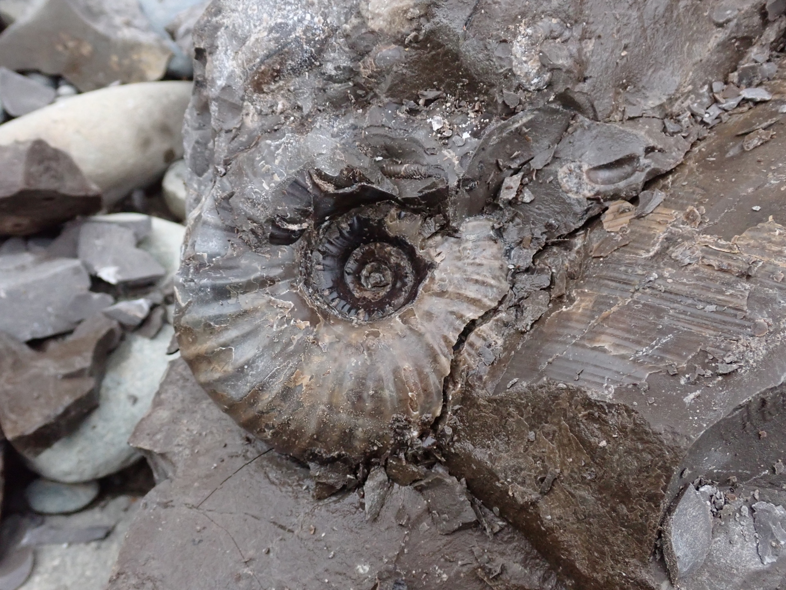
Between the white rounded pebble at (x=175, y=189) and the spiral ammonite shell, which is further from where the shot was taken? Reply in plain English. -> In this photo, of the spiral ammonite shell and the white rounded pebble at (x=175, y=189), the more distant one is the white rounded pebble.
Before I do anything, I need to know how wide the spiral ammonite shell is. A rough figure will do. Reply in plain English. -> A gripper closing on the spiral ammonite shell needs an opening of about 7 cm.
